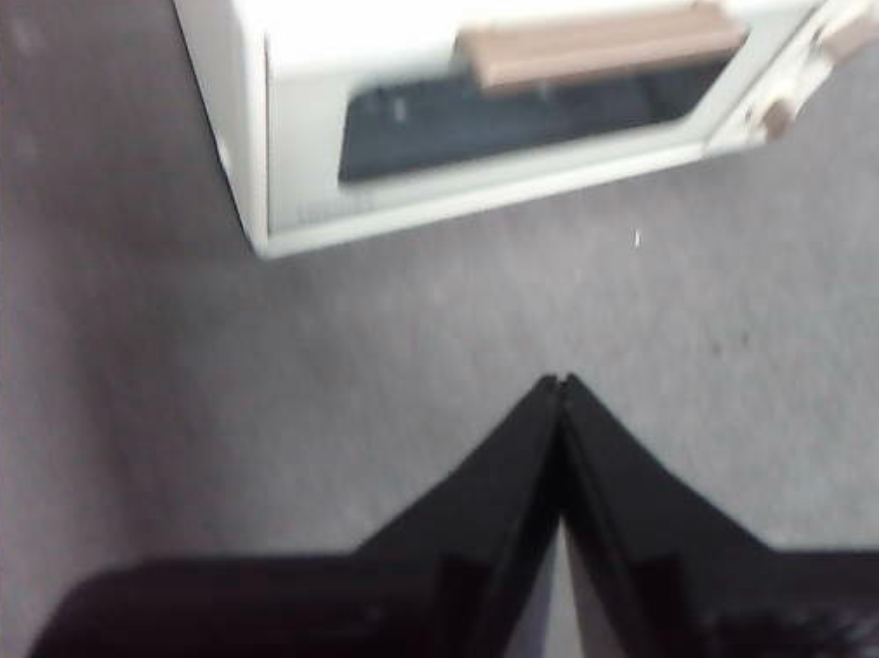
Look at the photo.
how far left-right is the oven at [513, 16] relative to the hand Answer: Left by 0.8 inches.
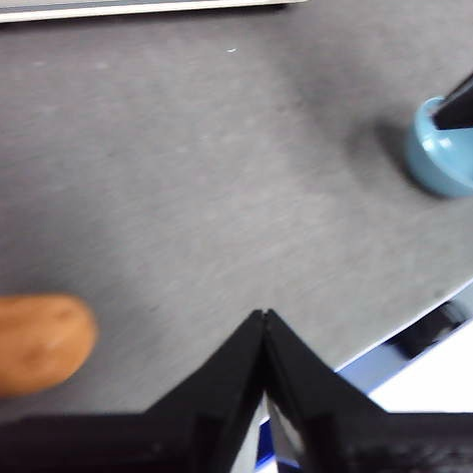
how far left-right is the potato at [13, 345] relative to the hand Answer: Left by 5.9 inches.
